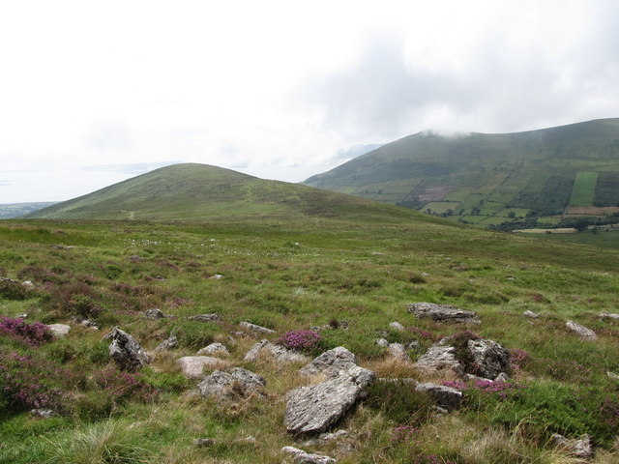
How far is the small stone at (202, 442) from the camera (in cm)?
594.1
